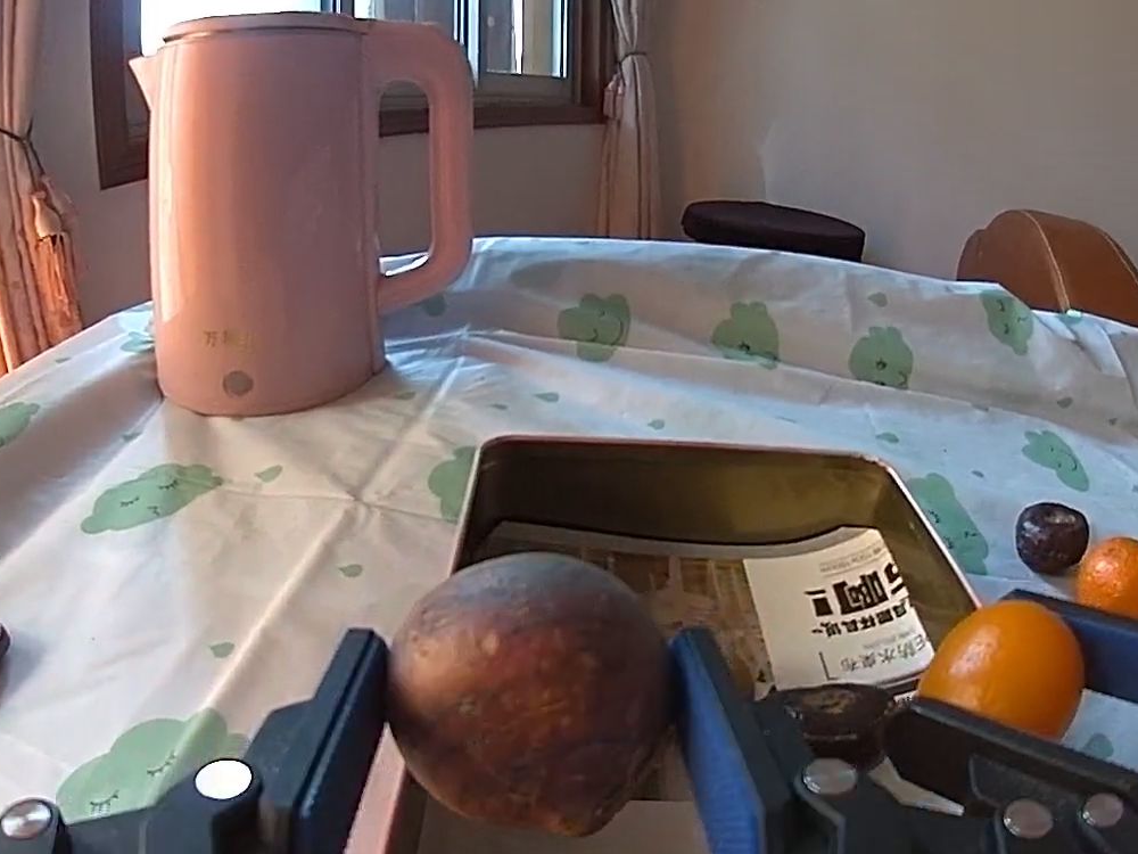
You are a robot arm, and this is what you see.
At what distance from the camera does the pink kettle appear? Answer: About 33.0 cm from the camera.
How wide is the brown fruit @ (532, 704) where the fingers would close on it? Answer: Best guess: 4.5 cm.
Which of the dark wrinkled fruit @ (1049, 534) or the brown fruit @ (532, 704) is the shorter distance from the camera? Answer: Pretty sure it's the brown fruit.
